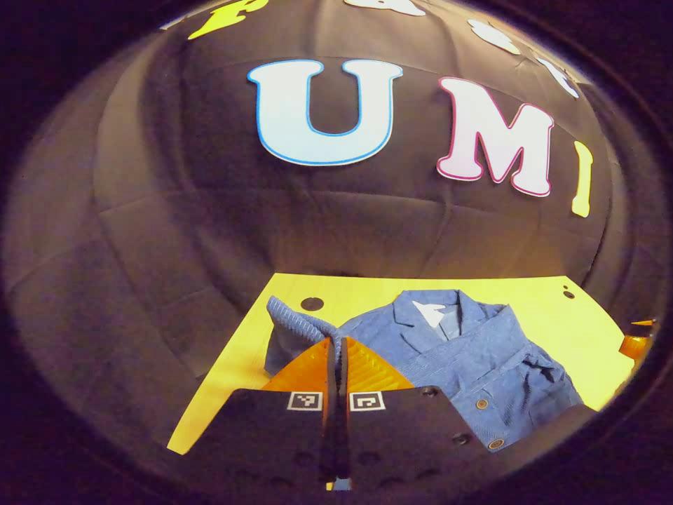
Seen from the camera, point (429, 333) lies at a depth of 40.1 cm.
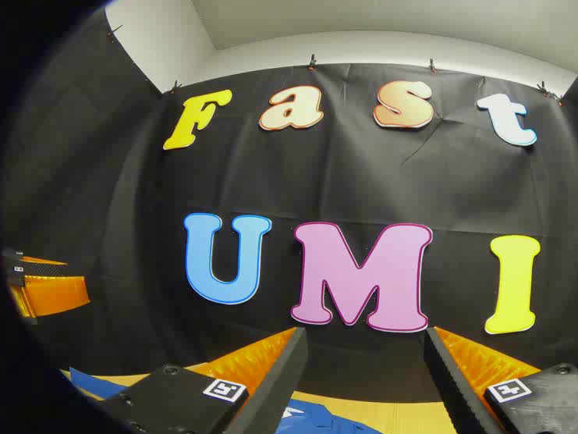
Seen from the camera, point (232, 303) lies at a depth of 73.0 cm.
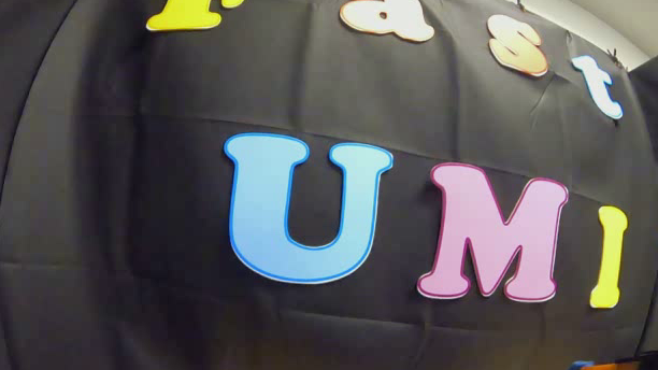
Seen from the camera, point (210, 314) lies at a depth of 63.5 cm.
